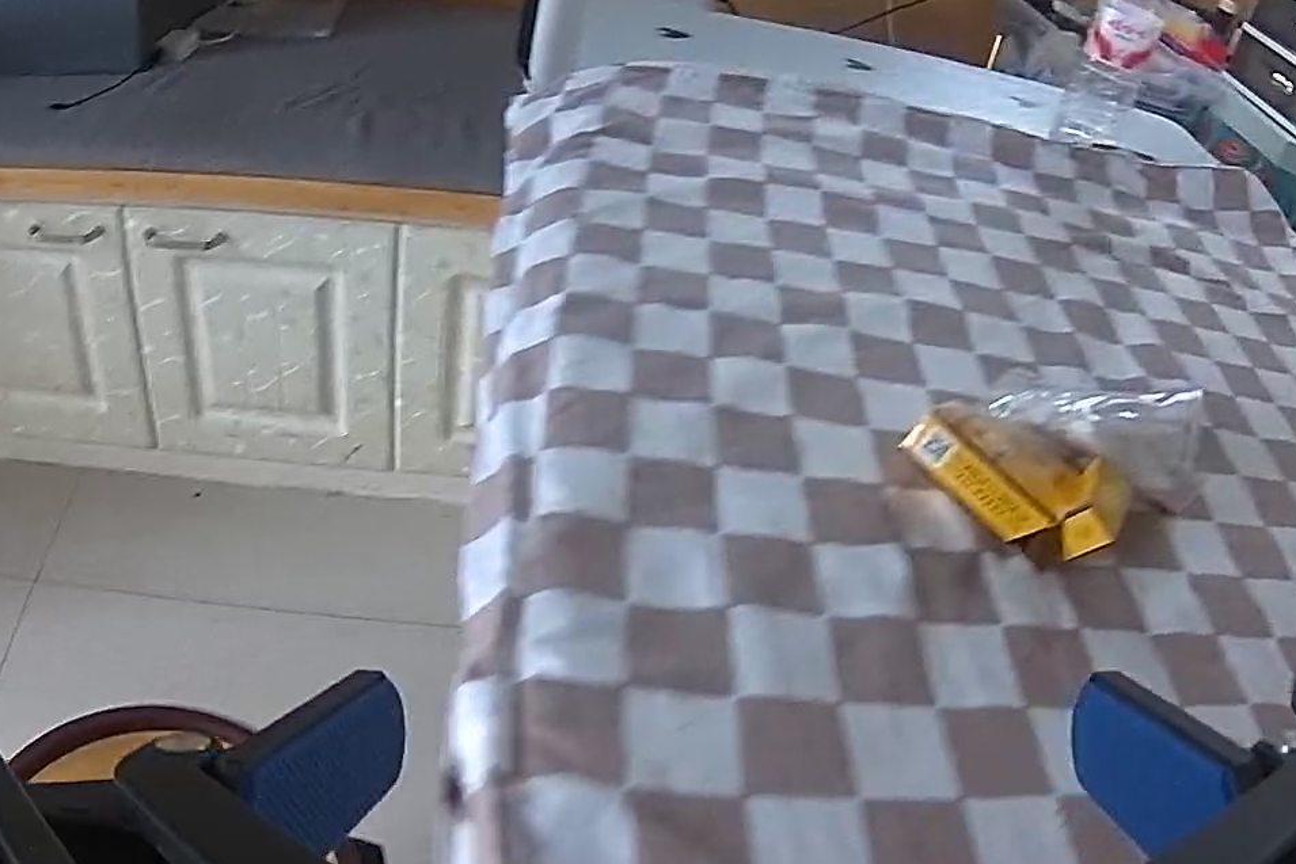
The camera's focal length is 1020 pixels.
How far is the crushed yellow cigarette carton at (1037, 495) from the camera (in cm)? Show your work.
Actual span ≈ 10.2 cm
Endpoints: (907, 437), (1120, 532)
Apparent span = √((1120 − 907)² + (532 − 437)²) = 233 px
Distance = focal length × actual span / apparent span = 1020 × 10.2 / 233 = 44.7 cm
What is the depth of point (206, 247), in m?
1.050
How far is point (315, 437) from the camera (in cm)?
126.4
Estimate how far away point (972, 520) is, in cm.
43.7
